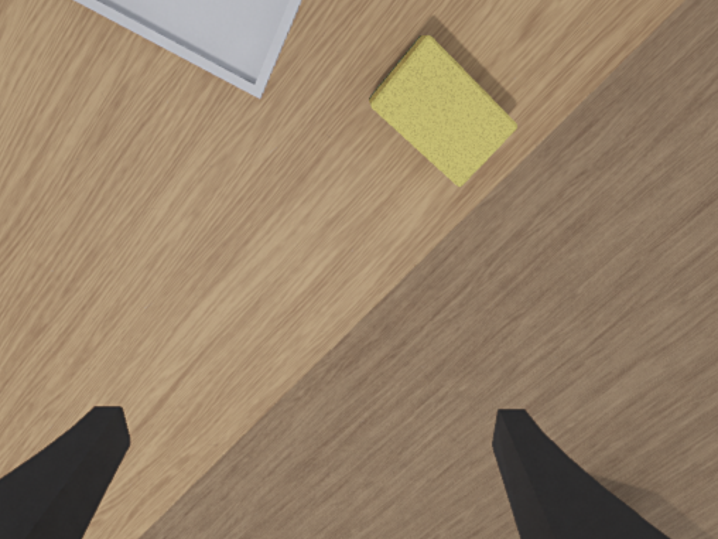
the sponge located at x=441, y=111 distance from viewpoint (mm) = 356
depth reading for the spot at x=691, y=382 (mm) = 1407
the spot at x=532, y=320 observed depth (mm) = 1300
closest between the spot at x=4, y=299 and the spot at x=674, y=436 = spot at x=4, y=299
